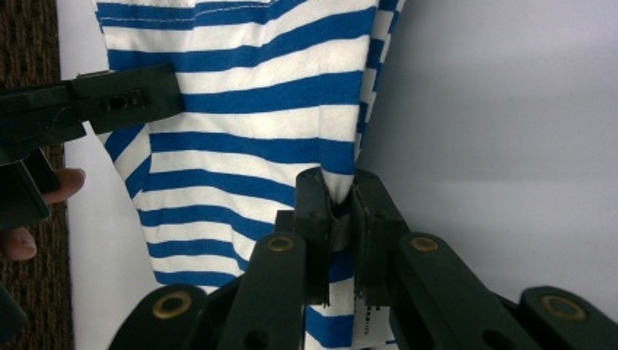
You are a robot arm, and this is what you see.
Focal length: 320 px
camera distance difference point [82, 261] vs point [140, 169] (mm)	137
camera-to-point [286, 260] distance (mm)	65
point [296, 54]–point [22, 105] distance (mm)	96
